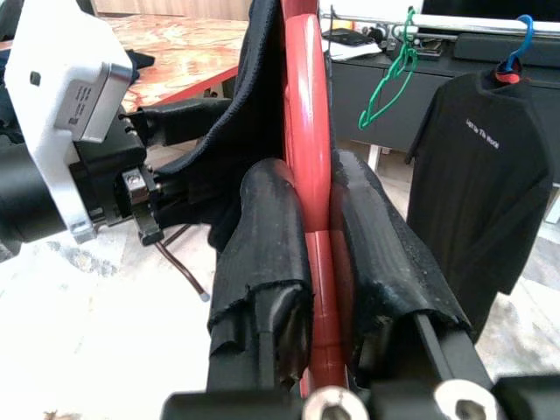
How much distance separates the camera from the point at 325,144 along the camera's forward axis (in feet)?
0.267

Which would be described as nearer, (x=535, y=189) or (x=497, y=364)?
(x=535, y=189)

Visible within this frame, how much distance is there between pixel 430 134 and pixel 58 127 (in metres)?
0.785

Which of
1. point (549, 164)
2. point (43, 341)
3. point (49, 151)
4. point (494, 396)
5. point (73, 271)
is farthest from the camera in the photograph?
point (73, 271)

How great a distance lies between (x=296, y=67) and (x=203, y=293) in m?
1.188

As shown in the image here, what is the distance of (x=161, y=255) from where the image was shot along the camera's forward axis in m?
1.387

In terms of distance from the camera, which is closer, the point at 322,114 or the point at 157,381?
the point at 322,114

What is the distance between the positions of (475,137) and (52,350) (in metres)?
1.240

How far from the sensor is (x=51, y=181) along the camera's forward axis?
0.456 feet

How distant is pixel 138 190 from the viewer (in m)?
0.158

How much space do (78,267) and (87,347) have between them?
1.355 feet

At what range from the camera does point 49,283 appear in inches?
50.94

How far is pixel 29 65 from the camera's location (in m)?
0.126

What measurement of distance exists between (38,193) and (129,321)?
1108 millimetres

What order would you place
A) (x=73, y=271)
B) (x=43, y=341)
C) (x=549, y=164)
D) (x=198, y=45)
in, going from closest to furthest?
(x=549, y=164), (x=198, y=45), (x=43, y=341), (x=73, y=271)

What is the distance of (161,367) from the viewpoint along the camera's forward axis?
0.988 metres

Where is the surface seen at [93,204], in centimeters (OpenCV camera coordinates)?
(-8.5, 0.0, 16.1)

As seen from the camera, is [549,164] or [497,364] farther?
[497,364]

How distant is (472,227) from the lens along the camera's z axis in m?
0.693

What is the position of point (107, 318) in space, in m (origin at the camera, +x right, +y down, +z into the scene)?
(-0.556, 0.365, 1.136)

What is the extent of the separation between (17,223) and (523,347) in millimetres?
1213

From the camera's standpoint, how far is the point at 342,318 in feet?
0.243

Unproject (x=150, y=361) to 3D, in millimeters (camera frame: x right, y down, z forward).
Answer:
(-366, 446, 1001)
